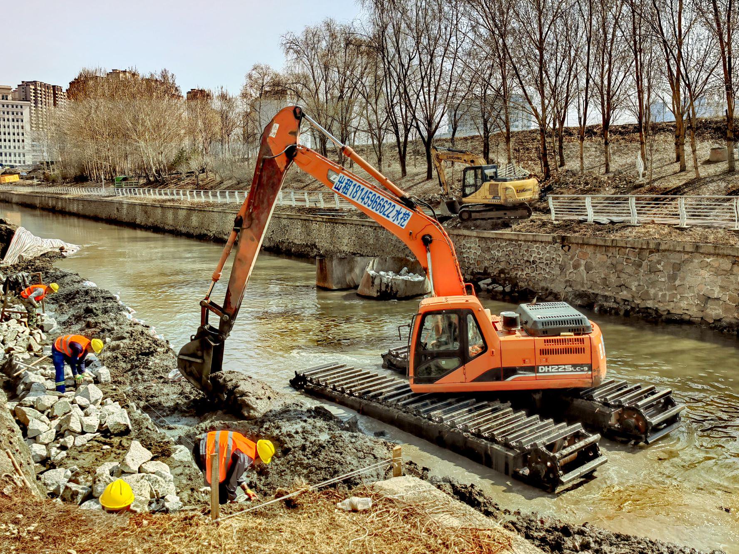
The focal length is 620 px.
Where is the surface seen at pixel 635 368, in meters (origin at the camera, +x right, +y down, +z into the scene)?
(5.09, 1.76, 11.74)

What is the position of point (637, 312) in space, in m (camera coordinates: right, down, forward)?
(7.10, 0.95, 16.24)

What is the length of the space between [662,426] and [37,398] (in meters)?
8.53

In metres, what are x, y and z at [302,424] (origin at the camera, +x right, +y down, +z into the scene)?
(-0.90, 1.99, 8.40)

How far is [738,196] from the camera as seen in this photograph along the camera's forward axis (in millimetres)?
16645

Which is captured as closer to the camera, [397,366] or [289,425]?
[289,425]

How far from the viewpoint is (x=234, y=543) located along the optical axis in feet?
16.2

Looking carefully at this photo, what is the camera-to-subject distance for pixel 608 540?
5.89m

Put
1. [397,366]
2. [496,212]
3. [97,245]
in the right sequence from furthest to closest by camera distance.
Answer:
[97,245]
[496,212]
[397,366]

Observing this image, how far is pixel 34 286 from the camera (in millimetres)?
15480

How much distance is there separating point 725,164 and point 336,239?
16505 millimetres

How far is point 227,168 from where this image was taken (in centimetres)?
6038

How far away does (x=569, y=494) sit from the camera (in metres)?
6.97

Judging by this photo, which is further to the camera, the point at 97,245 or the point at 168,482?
the point at 97,245

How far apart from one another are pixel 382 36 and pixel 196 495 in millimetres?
33052

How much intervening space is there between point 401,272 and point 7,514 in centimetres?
1594

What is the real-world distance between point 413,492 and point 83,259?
92.3 ft

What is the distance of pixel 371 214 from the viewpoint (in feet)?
30.8

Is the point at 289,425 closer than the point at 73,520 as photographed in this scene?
No

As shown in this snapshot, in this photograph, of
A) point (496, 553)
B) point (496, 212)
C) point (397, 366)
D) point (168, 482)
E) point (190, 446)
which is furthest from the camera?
point (496, 212)

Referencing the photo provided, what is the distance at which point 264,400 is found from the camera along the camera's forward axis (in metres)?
9.58

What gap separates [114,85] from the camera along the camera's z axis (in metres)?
75.1

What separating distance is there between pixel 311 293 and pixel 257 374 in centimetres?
868
